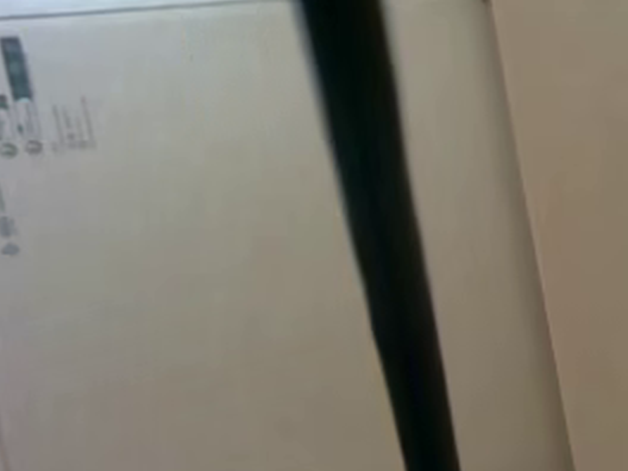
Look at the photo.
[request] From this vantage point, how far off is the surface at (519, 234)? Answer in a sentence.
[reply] Along the camera's viewing axis, the surface at (519, 234) is 0.990 m out.
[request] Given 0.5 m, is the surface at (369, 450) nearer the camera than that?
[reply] no
